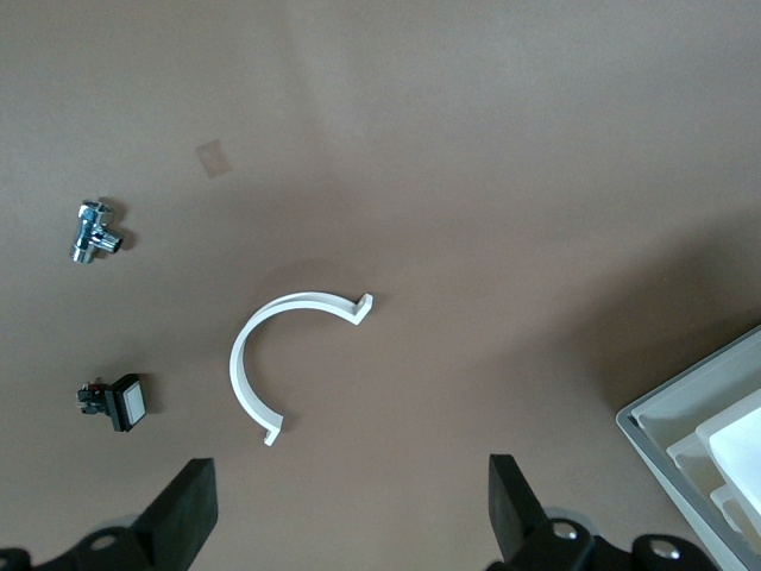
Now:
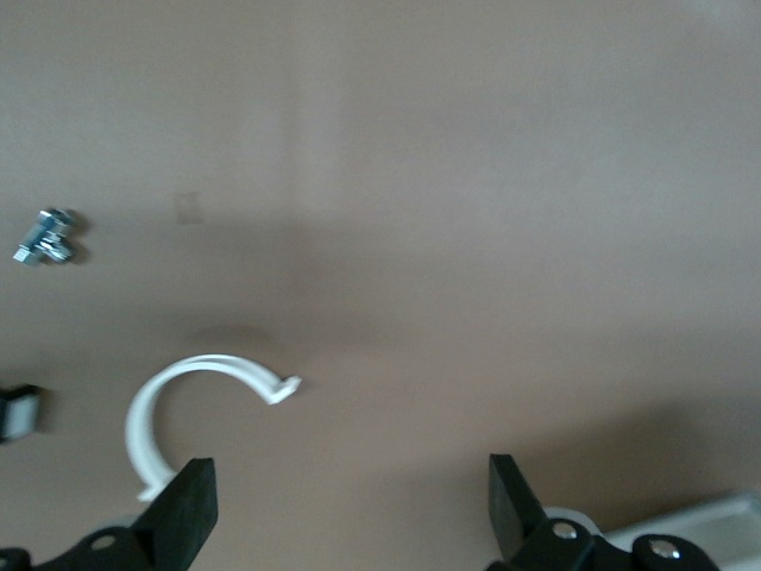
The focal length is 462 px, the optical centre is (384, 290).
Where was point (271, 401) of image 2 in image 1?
[354, 322]
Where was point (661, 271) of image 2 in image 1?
[717, 69]
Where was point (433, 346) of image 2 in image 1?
[494, 222]
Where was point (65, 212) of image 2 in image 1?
[98, 201]
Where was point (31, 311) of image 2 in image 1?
[104, 306]
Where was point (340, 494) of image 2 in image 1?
[442, 389]
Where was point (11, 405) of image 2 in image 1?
[124, 396]
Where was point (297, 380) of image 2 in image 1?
[371, 296]
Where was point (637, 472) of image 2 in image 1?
[727, 287]
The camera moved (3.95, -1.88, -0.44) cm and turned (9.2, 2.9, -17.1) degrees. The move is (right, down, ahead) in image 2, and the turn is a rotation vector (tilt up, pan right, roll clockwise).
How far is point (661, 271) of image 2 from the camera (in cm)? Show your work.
Match in image 1: (717, 69)
Lens distortion: small
Corrected for the turn = (717, 69) rotated by (-9.2, -2.9, 17.1) degrees = (705, 253)
Disparity in x = 705 - 661 = 44 px
Pixels from centre = 705 - 384 = 321 px
Depth = (focal length * move right - pixels from centre * move ahead) / disparity = (462 * 3.95 - 321 * (-0.44)) / 44 = (1824.9 - (-141.24)) / 44 = 1966.14 / 44 = 44.7 cm
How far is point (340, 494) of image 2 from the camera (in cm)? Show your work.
Match in image 1: (442, 389)
Lens distortion: small
Corrected for the turn = (442, 389) rotated by (-9.2, -2.9, 17.1) degrees = (377, 479)
Disparity in x = 377 - 340 = 37 px
Pixels from centre = 377 - 384 = -7 px
Depth = (focal length * move right - pixels from centre * move ahead) / disparity = (462 * 3.95 - (-7) * (-0.44)) / 37 = (1824.9 - 3.08) / 37 = 1821.82 / 37 = 49.2 cm
